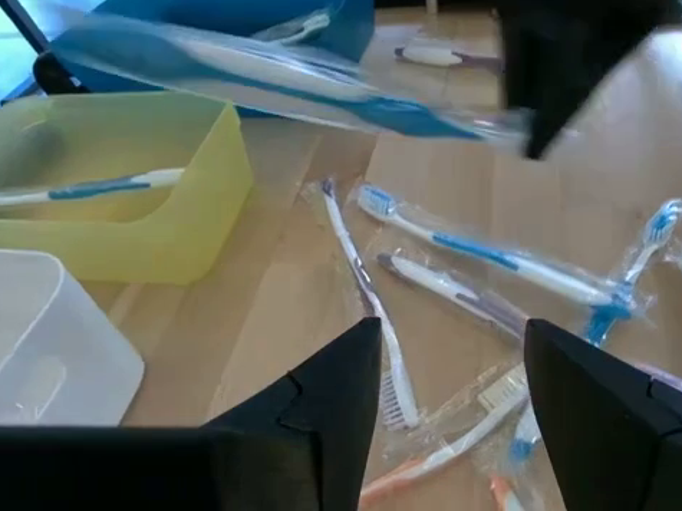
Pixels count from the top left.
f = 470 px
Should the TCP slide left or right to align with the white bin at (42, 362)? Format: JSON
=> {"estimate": "left"}
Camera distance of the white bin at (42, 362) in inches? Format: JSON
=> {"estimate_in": 7.6}
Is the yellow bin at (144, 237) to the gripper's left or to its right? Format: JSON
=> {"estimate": "left"}
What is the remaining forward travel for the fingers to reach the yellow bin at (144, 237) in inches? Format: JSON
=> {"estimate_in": 5.9}
